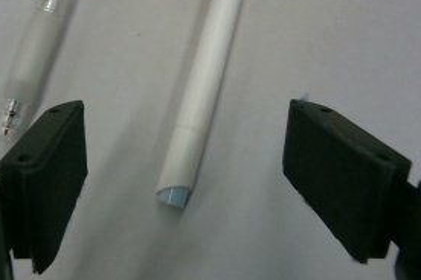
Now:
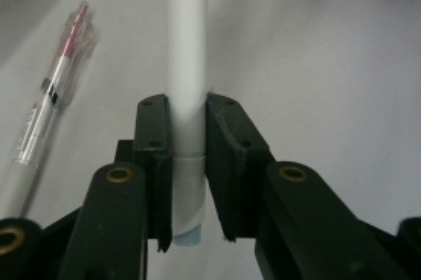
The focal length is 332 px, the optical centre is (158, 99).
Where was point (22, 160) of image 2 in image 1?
[47, 9]
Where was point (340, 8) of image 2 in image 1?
out of view
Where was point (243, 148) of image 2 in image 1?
on the gripper
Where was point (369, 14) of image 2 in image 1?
out of view
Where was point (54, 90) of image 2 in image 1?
out of view
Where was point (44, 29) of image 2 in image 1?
out of view
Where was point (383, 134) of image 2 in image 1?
out of view
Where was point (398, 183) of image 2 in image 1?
out of view
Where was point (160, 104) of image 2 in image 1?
on the gripper
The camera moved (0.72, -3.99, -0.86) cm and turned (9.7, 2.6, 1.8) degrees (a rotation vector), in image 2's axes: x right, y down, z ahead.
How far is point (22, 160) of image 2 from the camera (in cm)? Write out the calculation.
Same point in image 1: (47, 9)
Lens distortion: small
Without the rotation = (47, 9) rotated by (-9.7, -2.6, -1.8) degrees = (32, 70)
Shift in y = 70 - 160 = -90 px
Pixels from centre = 70 - 99 = -29 px
Depth = (focal length * move down - pixels from centre * move ahead) / shift = (332 * (-3.99) - (-29) * (-0.86)) / (-90) = (-1324.68 - 24.94) / (-90) = -1349.62 / (-90) = 15.0 cm
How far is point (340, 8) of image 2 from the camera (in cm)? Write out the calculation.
Same point in image 1: out of view, so can't triangulate
Depth ~ 21.4 cm
